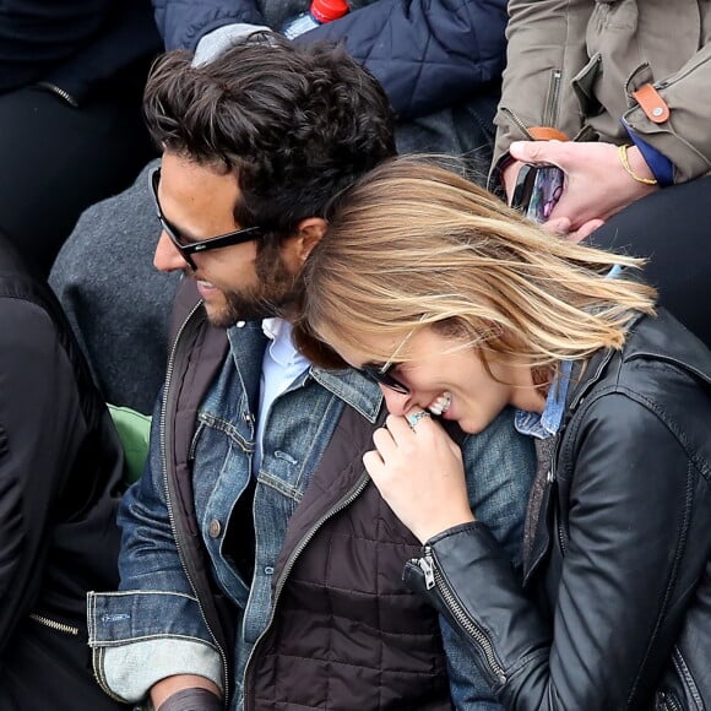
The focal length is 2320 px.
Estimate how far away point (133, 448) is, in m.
5.348
